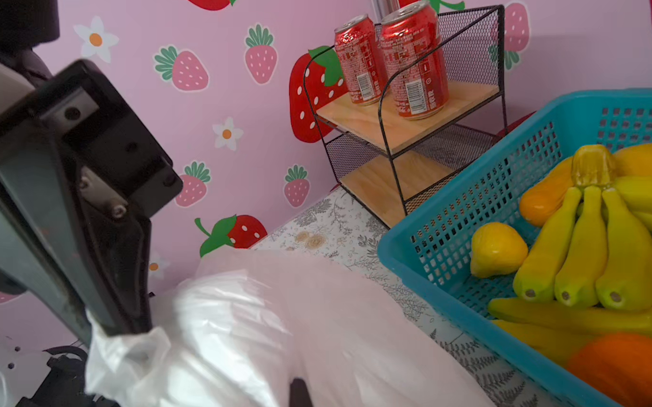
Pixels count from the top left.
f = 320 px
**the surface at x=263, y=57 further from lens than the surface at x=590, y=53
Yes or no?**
yes

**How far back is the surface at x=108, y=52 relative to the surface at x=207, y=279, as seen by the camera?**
It's 15.7 inches deeper.

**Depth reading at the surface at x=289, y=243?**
24.8 inches, roughly.

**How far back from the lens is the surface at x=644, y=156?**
About 15.4 inches.

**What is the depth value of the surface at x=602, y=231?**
The depth is 14.7 inches.

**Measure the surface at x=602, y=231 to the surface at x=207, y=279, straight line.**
~16.5 inches

